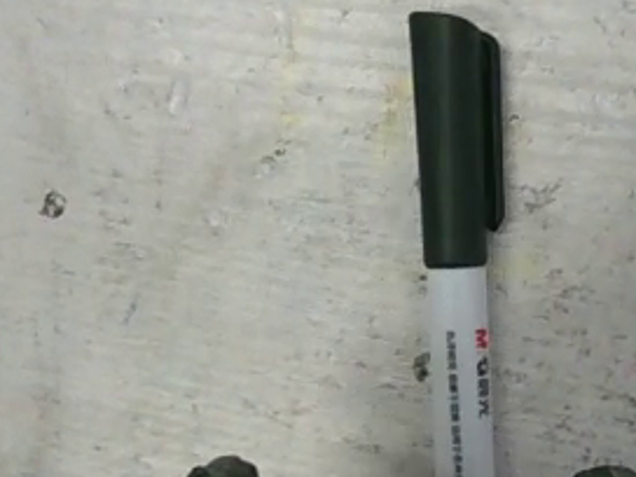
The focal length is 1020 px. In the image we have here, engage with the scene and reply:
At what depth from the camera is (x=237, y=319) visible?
0.624 feet

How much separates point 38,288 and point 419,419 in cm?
7.8

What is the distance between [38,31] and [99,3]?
0.013 m

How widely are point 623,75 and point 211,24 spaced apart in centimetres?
7.3

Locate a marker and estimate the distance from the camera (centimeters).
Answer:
[459,426], 17.5 centimeters

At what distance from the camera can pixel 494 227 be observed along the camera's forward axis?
0.174 metres

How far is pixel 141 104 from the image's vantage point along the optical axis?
195 mm

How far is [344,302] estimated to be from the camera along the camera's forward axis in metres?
0.184

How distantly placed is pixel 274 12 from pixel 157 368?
69mm

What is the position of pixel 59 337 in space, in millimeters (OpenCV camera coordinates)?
(-49, 20, 201)

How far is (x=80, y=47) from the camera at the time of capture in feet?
0.649

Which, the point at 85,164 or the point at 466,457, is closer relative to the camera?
the point at 466,457

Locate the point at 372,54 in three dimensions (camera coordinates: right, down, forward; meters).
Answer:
(0.010, -0.032, 0.182)

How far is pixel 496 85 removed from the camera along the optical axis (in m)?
0.173

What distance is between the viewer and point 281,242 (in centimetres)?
18.7

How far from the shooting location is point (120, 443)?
0.650 ft
